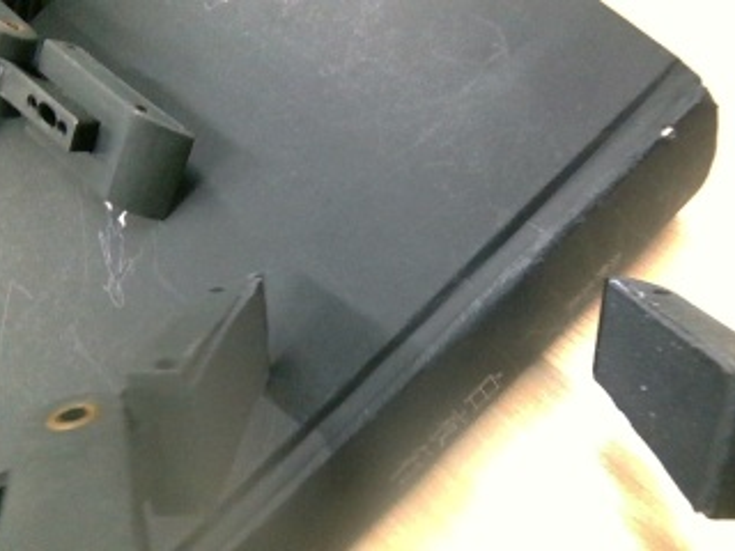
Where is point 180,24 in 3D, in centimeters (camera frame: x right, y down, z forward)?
(-6.0, -8.1, 16.1)

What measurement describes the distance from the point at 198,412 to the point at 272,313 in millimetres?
59

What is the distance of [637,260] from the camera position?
0.14m

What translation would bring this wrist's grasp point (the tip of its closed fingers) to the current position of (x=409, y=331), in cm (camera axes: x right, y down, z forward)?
(-0.4, 0.6, 0.1)

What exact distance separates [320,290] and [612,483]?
0.268 ft

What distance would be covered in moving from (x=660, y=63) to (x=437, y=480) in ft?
0.39

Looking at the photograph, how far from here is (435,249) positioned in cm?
11.8

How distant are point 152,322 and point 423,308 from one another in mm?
65

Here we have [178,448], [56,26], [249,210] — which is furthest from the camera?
[56,26]

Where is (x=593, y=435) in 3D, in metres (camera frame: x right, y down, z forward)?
(0.055, 0.039, 0.119)

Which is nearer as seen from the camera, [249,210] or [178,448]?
[178,448]

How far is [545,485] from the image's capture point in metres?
0.12

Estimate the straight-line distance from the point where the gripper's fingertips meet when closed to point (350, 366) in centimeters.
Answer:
2.2

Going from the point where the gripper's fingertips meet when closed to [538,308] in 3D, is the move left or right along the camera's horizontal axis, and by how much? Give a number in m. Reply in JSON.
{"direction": "right", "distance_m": 0.028}

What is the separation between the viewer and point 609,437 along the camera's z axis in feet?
0.39

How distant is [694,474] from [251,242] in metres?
0.11

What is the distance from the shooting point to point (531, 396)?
0.13m

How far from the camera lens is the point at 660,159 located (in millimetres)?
114

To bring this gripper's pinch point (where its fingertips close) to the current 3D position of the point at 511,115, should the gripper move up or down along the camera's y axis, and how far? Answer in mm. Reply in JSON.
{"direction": "up", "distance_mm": 47}

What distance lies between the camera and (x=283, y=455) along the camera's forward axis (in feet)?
0.36

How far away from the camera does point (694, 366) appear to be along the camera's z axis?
68 millimetres

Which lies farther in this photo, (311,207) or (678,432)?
(311,207)

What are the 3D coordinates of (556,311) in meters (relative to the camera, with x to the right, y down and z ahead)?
(0.048, 0.009, 0.123)

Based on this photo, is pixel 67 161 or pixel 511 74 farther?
pixel 67 161

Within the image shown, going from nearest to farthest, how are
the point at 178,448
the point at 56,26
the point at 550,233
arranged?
the point at 178,448, the point at 550,233, the point at 56,26

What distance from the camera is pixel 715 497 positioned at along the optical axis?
0.07m

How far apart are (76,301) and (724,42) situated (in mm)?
225
